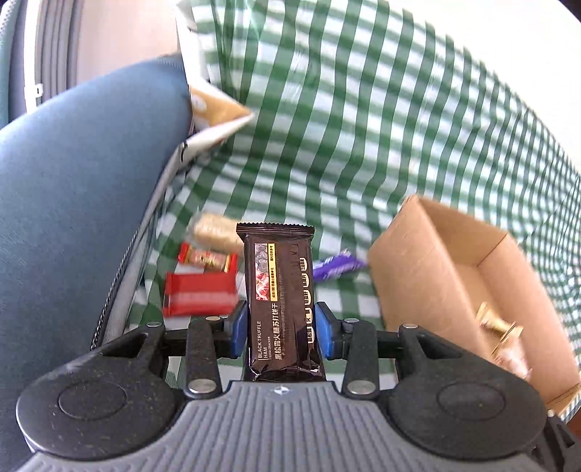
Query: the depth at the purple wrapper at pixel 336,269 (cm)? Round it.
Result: 35 centimetres
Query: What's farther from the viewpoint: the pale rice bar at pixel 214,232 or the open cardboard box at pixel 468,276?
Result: the open cardboard box
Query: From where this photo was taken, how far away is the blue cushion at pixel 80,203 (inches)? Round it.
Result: 6 inches
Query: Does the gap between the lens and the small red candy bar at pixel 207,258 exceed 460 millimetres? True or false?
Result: false
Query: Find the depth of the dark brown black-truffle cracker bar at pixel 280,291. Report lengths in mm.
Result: 129 millimetres
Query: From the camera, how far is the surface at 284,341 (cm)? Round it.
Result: 12 centimetres
